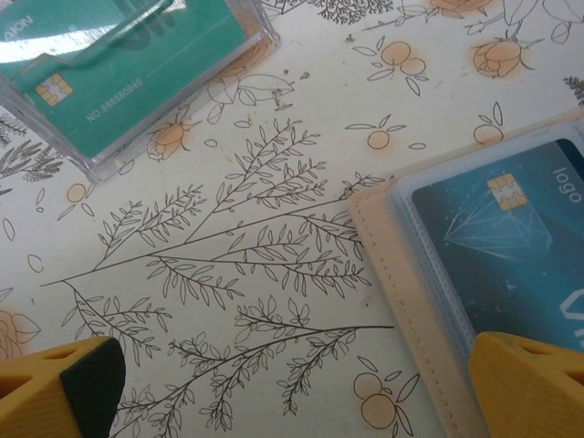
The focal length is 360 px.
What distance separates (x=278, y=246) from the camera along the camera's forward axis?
0.437ft

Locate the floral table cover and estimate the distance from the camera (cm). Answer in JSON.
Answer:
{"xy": [255, 228], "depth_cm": 13.8}

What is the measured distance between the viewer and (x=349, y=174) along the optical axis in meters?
0.137

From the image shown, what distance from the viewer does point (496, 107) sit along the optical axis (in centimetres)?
13.4

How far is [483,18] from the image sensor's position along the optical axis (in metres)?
0.148

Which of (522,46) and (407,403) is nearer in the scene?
(407,403)

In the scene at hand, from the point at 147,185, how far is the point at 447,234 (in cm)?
12.0

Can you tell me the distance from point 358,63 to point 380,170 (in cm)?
5.2

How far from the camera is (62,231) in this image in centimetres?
15.5

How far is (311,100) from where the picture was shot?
152 mm

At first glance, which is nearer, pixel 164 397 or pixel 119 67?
pixel 164 397

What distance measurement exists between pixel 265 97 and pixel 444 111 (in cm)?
7.4

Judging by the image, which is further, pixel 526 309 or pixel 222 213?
pixel 222 213

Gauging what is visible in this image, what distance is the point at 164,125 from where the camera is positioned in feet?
0.530

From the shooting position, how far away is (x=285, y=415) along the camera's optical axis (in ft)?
0.375

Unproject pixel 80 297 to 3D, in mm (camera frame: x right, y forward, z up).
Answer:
(-83, 142, -31)

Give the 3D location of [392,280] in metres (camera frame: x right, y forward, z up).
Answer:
(0.035, 0.120, -0.021)

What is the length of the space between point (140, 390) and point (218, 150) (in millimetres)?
96
